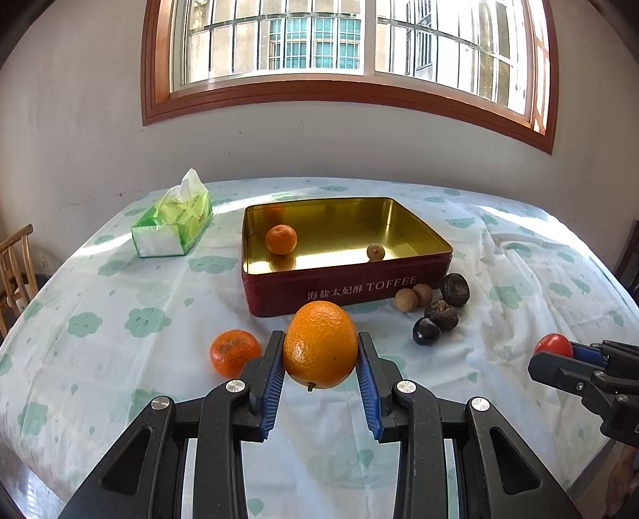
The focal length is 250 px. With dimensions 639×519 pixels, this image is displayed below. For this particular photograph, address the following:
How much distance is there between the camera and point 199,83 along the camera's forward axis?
26.83 inches

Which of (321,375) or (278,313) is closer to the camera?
(321,375)

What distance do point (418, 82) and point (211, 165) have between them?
0.750m

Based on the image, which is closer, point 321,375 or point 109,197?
point 321,375

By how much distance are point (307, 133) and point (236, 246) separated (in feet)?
1.649

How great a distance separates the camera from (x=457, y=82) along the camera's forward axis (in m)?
0.728

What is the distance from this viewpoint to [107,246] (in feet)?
1.184

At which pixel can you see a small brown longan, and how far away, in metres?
(375, 252), 0.317 metres

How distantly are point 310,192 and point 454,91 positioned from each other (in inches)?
26.36

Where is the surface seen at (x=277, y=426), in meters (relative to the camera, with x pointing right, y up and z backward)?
(-0.030, -0.119, -0.151)

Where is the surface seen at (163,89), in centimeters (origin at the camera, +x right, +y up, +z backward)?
(-54.6, 60.8, -61.2)

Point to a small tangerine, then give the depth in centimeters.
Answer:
(235, 352), 17.4 centimeters

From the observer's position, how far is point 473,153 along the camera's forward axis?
2.264 ft

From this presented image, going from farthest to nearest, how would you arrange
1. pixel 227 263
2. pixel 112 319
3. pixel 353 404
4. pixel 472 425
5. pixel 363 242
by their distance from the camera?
pixel 363 242 > pixel 227 263 > pixel 112 319 > pixel 353 404 > pixel 472 425

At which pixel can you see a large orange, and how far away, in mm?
(321, 350), 95 mm

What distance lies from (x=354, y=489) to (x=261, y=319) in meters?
0.176

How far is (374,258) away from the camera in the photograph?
320 mm

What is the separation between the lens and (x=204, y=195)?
0.405 metres

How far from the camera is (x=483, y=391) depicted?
6.45 inches

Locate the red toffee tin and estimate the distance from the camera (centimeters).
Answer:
(347, 288), 25.0 centimeters

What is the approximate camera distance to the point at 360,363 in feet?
0.331

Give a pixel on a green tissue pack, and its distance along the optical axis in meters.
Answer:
(175, 220), 0.321 meters
